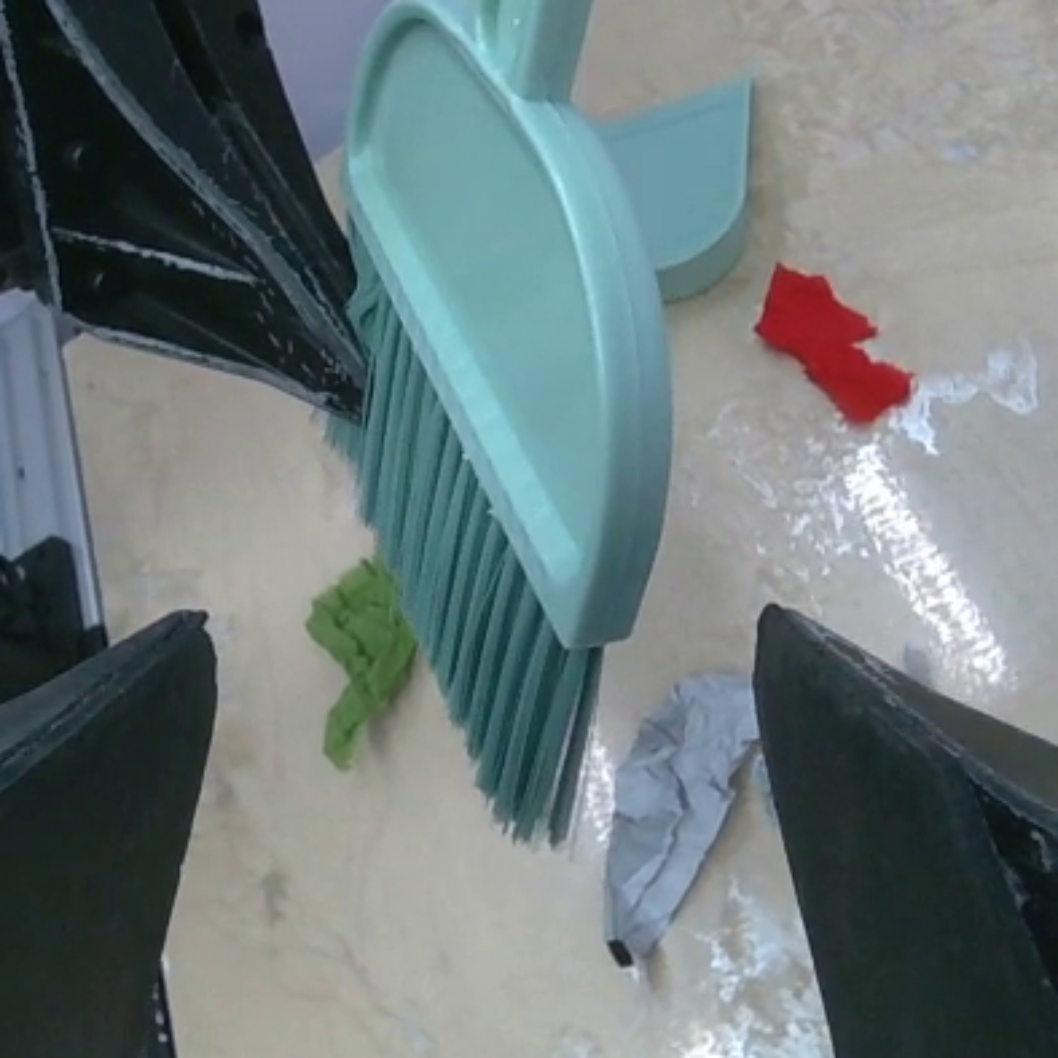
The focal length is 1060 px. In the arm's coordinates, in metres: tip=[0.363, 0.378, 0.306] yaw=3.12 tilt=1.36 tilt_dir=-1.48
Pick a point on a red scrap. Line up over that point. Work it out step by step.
Red scrap: at (806, 320)
Going straight down, the gripper lands at: (542, 672)
Gap right in the picture ≈ 0.021 m
Gap up in the picture ≈ 0.226 m
Picture right, in the arm's axes = (cos(yaw), sin(yaw)) = (cos(3.12), sin(3.12)) = (-1.000, 0.022)
Picture up, in the arm's axes = (-sin(yaw), cos(yaw)) = (-0.022, -1.000)
Move = gap right × picture right + gap up × picture up = 0.021 × (-1.000, 0.022) + 0.226 × (-0.022, -1.000) = (-0.026, -0.226) m
Target = tip + move = (0.363, 0.378) + (-0.026, -0.226) = (0.337, 0.152) m
Distance to move = √((-0.026)² + (-0.226)²) = 0.227 m
Lined up already (within 0.02 m)? 0.227 ≥ 0.02, so no
